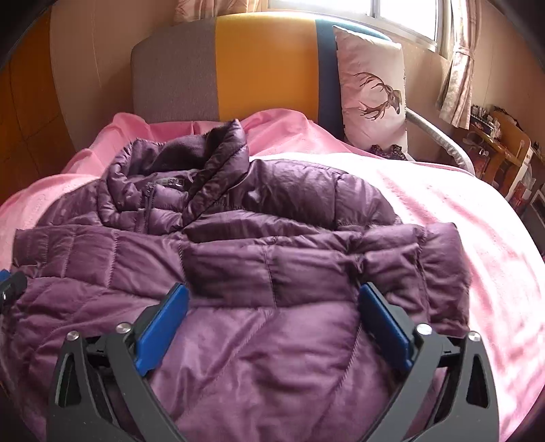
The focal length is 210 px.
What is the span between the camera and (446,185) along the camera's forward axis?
22.1 cm

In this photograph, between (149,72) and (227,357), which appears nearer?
(227,357)

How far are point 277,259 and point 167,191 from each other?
0.402 ft

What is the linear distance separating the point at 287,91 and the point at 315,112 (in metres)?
0.137

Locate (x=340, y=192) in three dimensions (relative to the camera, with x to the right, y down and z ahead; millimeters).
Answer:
(50, -26, 149)

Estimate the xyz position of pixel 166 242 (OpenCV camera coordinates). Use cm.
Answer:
(-6.8, 0.9, 12.3)

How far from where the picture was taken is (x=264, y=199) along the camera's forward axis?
152 mm

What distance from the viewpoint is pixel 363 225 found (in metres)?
0.140

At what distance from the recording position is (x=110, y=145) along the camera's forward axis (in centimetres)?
51.1

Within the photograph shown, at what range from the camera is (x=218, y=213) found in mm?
147

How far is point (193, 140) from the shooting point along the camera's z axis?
0.703ft

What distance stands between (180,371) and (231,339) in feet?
0.100

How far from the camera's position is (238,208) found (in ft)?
0.504

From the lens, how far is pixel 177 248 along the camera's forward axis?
12.0 cm

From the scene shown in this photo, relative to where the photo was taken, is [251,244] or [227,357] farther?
[251,244]

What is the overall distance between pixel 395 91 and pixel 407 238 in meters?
0.779

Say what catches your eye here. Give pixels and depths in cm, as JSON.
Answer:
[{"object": "collar", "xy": [218, 163], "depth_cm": 16.9}, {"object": "headboard", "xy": [266, 68], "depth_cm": 60.7}]

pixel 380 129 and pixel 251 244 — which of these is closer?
pixel 251 244
